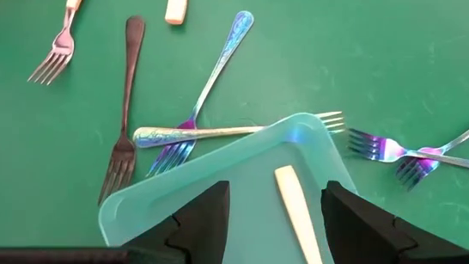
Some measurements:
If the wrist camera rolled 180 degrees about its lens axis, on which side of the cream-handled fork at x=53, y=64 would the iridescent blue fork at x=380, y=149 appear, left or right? left
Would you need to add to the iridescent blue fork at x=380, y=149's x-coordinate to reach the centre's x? no
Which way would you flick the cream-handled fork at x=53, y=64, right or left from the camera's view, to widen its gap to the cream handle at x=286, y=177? left
